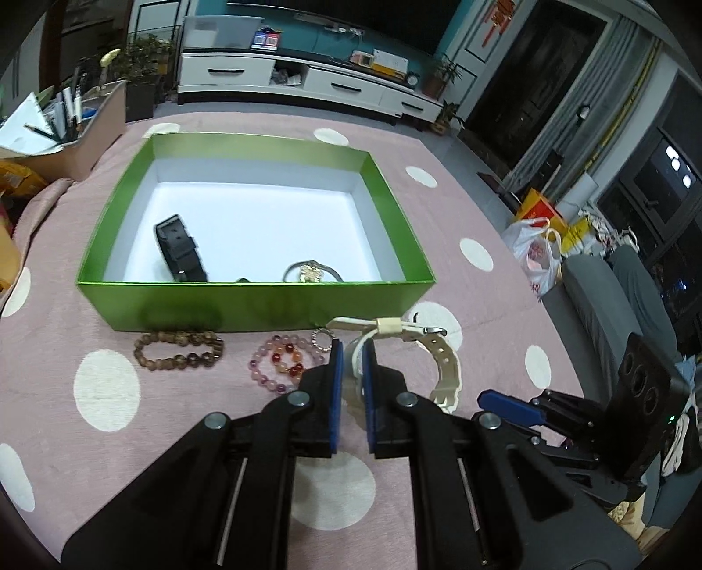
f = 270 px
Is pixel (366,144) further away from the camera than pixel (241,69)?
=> No.
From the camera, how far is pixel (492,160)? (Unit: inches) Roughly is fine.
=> 89
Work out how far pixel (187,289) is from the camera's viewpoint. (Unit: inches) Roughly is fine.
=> 6
